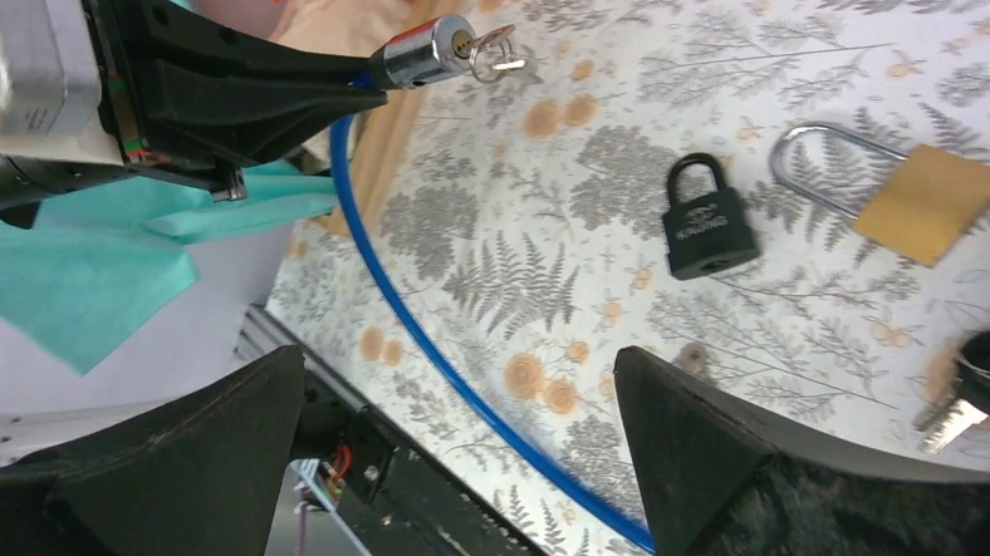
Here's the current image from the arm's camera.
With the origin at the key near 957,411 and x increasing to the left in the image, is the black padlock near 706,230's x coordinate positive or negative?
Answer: positive
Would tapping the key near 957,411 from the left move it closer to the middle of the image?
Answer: no
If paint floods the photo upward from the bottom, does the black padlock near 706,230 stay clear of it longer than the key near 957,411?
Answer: yes
